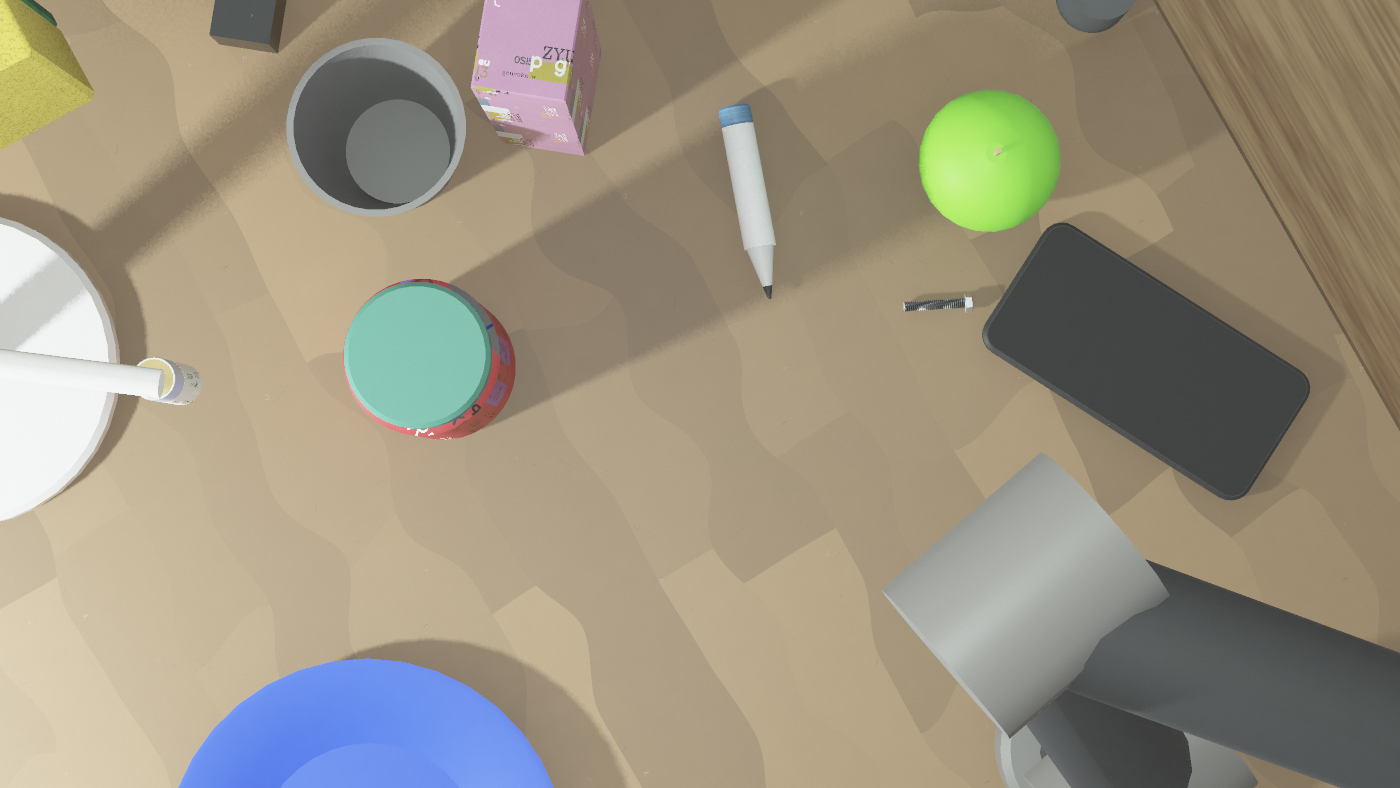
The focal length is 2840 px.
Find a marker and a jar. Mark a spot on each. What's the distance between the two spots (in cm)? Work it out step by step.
Marker: pixel (749, 190), depth ≈ 128.8 cm
Jar: pixel (428, 360), depth ≈ 117.4 cm
Difference in the image plane ≈ 15.6 cm
Depth difference = 128.8 - 117.4 = 11.4 cm
Distance = √(difference in the image plane² + depth difference²) = √(15.6² + 11.4²) = 19.3 cm
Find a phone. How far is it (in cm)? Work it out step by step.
Position in the image: (1146, 361)
Opposite edges: (1014, 277), (1277, 445)
Size in the image = √((1277 - 1014)² + (445 - 277)²) = 312 px
Physical size ≈ 14.2 cm
Depth = focal length × physical size / size in the image = 2840 × 14.2 / 312 = 129.3 cm
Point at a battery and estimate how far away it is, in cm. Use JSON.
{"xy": [176, 381], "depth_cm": 93.5}
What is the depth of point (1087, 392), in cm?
129.2
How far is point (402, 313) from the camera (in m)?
1.18
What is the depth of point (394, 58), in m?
1.23
